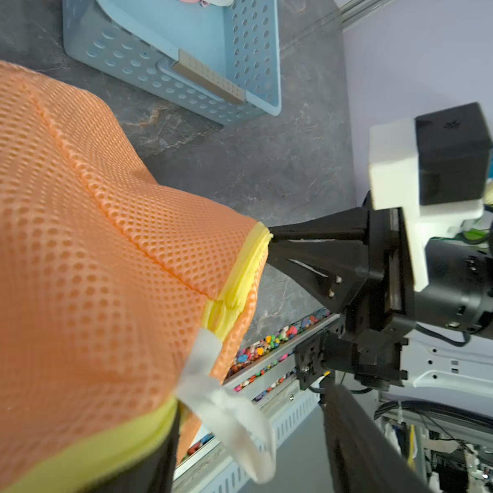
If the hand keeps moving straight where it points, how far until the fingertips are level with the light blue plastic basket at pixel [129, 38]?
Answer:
18.5 cm
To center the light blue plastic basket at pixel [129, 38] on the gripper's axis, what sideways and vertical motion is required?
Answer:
8.9 cm to the left, then 12.2 cm up
